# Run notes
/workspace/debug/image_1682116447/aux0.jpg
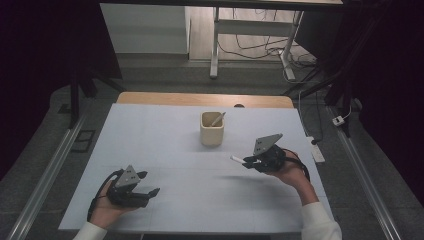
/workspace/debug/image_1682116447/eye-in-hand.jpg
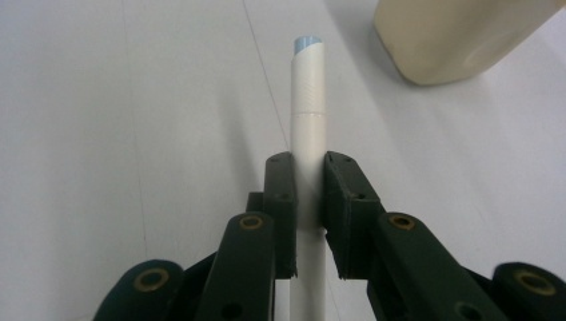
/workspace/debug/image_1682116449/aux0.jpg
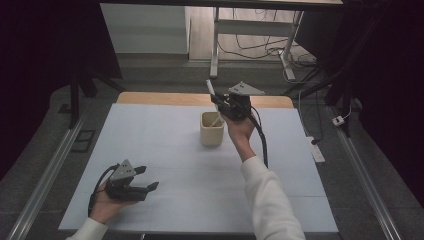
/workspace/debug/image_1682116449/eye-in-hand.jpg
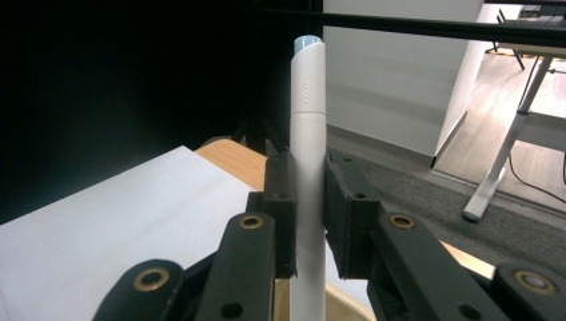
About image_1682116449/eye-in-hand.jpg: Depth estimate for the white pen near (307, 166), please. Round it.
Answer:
4 inches
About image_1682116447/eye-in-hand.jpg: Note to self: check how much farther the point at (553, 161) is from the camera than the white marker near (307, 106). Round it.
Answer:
5 inches
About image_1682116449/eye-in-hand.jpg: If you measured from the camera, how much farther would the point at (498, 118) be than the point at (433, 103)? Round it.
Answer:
26 inches
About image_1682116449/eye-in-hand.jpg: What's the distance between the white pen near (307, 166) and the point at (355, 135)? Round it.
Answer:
70 inches
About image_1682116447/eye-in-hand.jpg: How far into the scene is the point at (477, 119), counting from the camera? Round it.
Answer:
8 inches
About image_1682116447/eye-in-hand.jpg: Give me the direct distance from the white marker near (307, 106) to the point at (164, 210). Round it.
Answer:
5 inches
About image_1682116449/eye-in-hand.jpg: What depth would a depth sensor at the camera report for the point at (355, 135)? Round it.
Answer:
71 inches
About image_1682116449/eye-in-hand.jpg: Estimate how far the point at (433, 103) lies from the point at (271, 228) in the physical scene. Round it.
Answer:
62 inches
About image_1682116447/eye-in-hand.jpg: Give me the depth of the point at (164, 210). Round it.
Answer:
7 inches
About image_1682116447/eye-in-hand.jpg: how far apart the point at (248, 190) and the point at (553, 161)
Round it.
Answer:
9 inches
